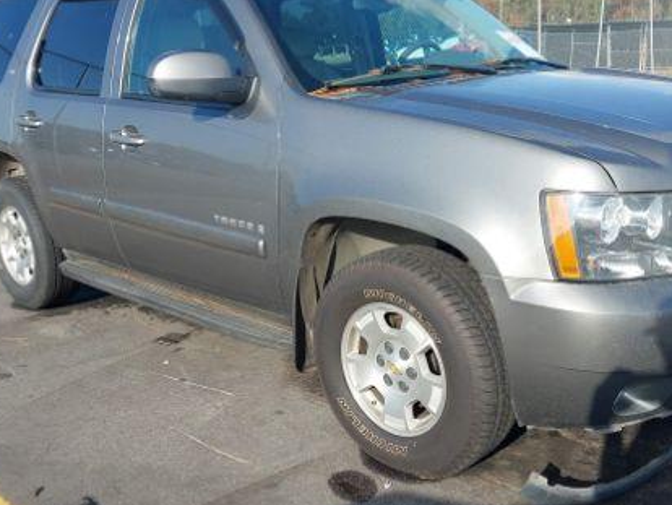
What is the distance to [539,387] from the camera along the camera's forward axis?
2.65 meters

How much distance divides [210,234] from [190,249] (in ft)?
0.64

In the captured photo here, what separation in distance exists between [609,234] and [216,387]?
2189 millimetres

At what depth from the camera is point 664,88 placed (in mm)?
3370

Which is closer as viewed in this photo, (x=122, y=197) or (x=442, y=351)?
(x=442, y=351)

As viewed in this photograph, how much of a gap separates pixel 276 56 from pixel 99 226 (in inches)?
61.2

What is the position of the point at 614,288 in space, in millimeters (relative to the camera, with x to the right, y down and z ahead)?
(850, 109, 2502)

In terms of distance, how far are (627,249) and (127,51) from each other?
2.65m

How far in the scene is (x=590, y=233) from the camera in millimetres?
2508

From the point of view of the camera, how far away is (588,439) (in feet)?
10.9

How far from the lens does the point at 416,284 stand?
9.22ft

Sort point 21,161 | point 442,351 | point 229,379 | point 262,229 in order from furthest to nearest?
point 21,161 → point 229,379 → point 262,229 → point 442,351

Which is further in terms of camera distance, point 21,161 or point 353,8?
point 21,161

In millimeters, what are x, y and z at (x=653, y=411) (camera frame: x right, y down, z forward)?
(1030, 516, 2656)

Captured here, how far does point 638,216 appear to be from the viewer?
2516 millimetres

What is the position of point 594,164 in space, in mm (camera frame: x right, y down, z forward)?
(788, -267, 2500)

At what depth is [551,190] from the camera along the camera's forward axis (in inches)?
99.5

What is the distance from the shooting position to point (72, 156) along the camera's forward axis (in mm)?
4406

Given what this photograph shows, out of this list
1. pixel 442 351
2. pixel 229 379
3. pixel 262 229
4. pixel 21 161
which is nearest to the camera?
pixel 442 351

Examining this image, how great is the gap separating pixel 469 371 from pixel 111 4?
274cm

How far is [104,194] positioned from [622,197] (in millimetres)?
2681

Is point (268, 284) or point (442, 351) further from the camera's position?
point (268, 284)

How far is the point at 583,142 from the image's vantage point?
8.63 ft
